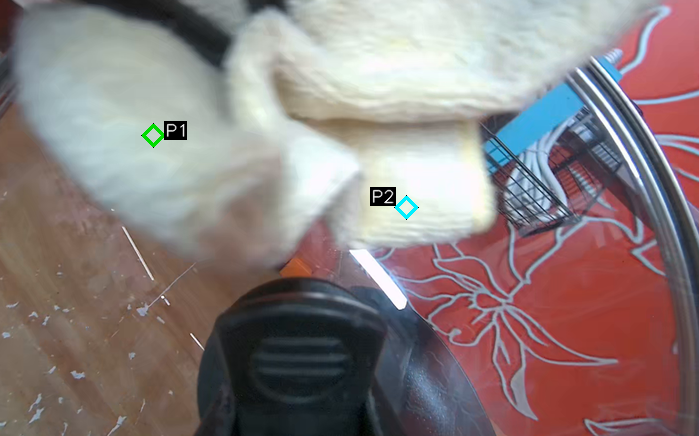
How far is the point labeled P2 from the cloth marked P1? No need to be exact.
3 in.
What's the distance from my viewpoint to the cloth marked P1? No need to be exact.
2 in.
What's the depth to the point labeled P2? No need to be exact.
4 in.
